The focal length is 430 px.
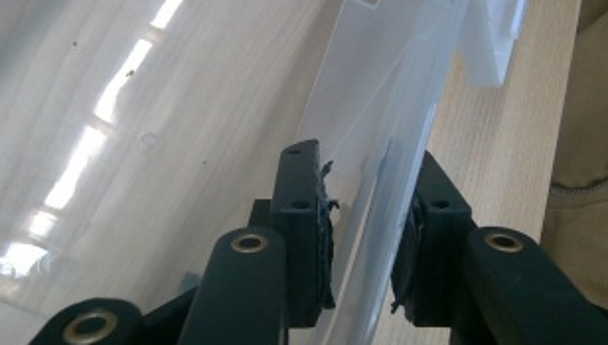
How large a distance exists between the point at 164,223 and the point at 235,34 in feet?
0.292

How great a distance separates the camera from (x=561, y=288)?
2.37 inches

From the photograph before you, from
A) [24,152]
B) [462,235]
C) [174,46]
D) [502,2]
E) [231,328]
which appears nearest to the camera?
[231,328]

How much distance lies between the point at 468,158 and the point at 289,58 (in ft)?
0.306

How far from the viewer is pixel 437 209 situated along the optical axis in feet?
0.253

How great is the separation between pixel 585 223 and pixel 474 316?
5.48 inches

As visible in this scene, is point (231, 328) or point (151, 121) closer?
point (231, 328)

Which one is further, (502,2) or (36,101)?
(36,101)

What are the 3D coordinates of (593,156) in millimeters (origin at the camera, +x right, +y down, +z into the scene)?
(142, -8, 205)

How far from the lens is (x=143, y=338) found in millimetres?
61

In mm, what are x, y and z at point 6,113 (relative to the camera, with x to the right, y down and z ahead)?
(-113, -22, 167)

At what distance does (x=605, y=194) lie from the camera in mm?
177

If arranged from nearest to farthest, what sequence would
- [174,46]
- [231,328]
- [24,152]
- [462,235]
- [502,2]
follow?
[231,328], [462,235], [502,2], [24,152], [174,46]

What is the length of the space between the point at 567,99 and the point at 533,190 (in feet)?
0.224

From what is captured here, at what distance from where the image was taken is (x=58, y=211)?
0.159 m

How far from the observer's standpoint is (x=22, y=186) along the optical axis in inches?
6.28

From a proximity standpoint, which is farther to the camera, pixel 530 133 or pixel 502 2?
pixel 530 133

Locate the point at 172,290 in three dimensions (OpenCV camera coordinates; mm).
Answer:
(-47, 43, 156)

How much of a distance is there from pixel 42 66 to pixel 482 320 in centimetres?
18.3

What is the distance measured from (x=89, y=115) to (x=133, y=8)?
5.3cm

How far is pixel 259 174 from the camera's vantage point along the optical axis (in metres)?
0.175

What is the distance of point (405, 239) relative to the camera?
8.5cm

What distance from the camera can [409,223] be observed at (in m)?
0.084
